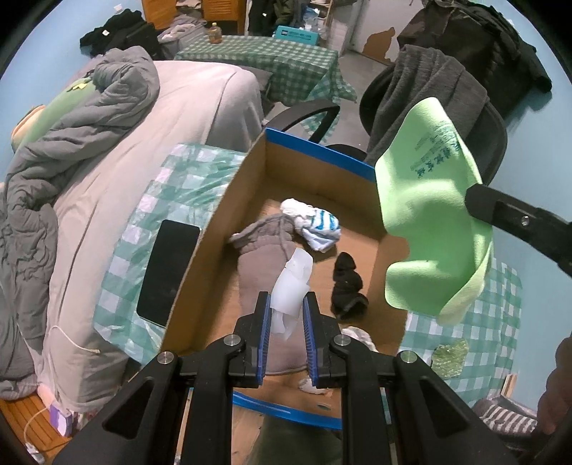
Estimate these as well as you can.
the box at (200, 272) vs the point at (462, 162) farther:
The box at (200, 272).
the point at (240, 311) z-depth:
0.289 meters.
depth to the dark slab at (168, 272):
0.290 meters.
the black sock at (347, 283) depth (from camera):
0.281 meters.
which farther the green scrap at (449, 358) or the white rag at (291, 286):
The green scrap.
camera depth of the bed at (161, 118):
0.689 meters.
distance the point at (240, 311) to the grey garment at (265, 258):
0.091 meters.
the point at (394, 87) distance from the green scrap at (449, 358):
0.664 meters.
